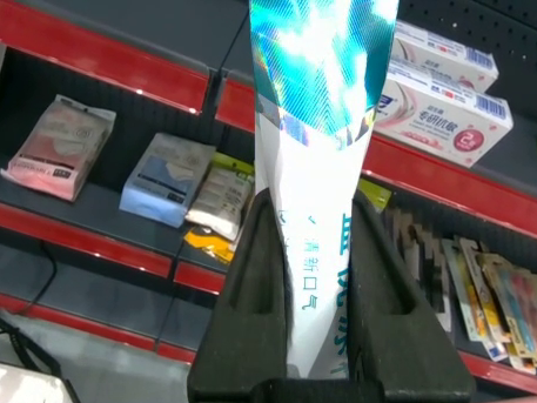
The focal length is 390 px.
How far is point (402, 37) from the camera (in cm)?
40.4
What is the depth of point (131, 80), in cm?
38.0
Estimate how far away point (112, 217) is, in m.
0.728
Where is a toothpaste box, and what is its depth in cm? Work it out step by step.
Location: (443, 118)
Opposite edges: (428, 152), (455, 83)
Size in pixels = sqrt((455 - 428)^2 + (152 - 83)^2) = 74 px
True size: about 6.9 cm
Depth = focal length * true size / size in pixels = 390 * 6.9 / 74 = 36.4 cm
